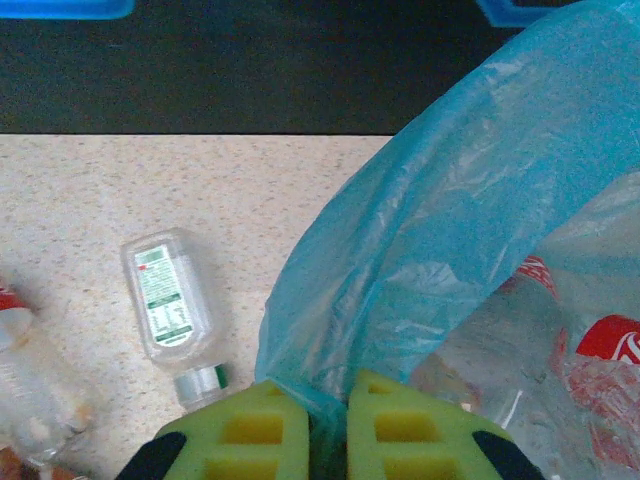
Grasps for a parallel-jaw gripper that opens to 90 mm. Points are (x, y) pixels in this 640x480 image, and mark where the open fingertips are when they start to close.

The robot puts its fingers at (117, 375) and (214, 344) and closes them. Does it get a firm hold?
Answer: No

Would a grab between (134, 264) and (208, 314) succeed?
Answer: No

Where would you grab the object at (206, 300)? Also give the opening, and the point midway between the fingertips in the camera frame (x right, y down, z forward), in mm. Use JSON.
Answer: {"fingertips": [[128, 316], [222, 283]], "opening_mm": 80, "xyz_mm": [-121, 46, 325]}

